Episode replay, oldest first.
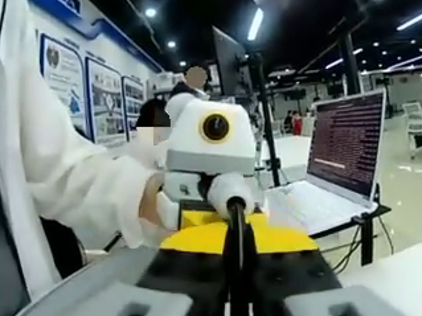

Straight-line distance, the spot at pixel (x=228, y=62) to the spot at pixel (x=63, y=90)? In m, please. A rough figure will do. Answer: 1.5m
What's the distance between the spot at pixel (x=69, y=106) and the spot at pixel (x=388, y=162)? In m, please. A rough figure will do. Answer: 4.5m
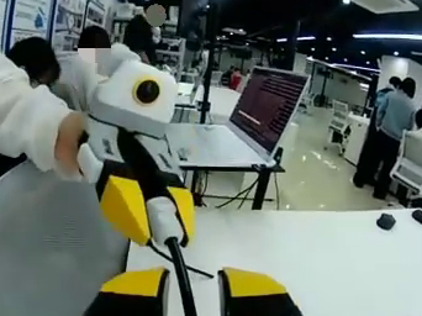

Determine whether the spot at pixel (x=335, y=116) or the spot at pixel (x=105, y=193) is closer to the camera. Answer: The spot at pixel (x=105, y=193)
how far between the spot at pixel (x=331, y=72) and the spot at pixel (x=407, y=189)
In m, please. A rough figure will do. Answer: 3.7m
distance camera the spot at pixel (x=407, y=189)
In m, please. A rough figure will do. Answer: 2.5m
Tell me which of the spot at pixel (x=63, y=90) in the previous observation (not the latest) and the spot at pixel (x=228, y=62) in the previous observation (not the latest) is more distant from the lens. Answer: The spot at pixel (x=63, y=90) in the previous observation (not the latest)
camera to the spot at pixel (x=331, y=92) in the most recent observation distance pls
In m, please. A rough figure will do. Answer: 5.5m
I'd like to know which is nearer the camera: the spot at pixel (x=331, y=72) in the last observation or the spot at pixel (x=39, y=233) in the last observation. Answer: The spot at pixel (x=39, y=233) in the last observation
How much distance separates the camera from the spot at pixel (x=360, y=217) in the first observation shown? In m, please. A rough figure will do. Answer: 0.5m
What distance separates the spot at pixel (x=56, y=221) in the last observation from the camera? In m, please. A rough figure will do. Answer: 0.3m
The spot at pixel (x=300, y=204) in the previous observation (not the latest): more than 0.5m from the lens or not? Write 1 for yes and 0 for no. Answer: 1
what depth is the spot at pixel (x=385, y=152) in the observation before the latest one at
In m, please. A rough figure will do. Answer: 4.4m
